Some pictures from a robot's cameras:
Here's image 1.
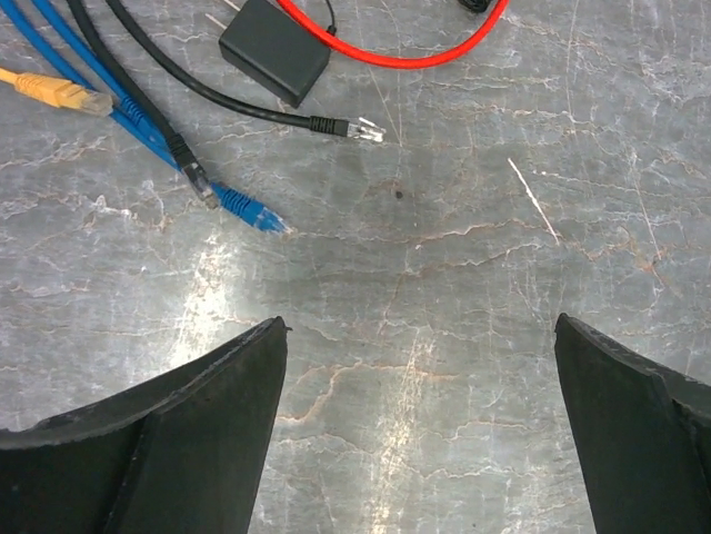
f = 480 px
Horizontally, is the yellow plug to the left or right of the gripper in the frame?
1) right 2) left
2
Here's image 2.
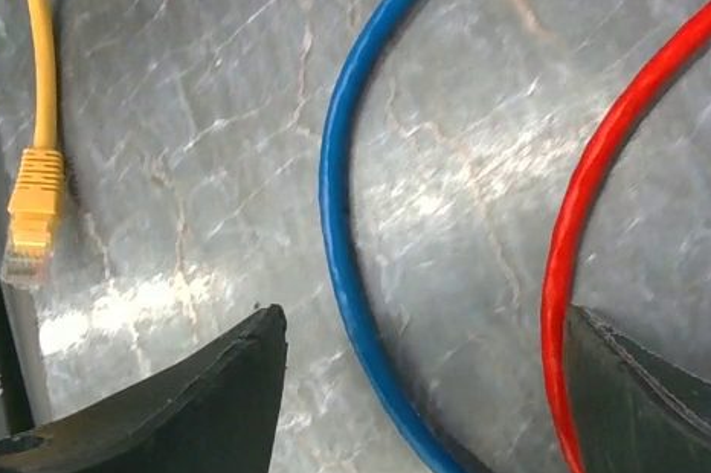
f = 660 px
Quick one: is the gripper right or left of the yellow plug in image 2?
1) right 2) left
1
